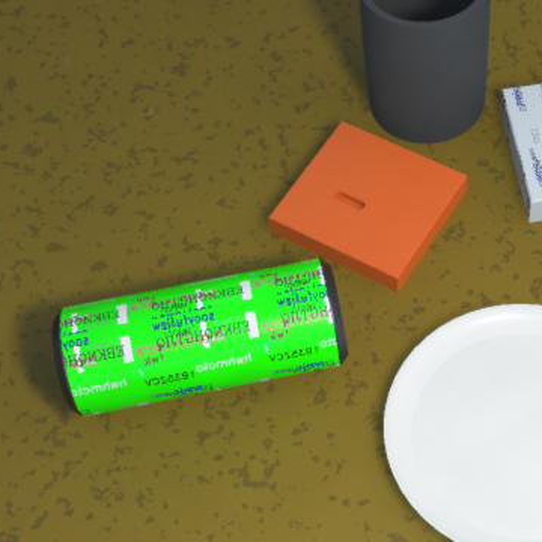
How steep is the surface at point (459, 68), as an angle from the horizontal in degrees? Approx. 90 deg
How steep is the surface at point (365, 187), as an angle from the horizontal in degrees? Approx. 0 deg
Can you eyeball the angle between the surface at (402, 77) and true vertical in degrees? Approx. 0 deg
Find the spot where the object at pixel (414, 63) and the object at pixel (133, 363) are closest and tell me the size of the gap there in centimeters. Approx. 10.7 centimeters
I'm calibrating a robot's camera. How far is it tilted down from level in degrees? Approx. 57 deg
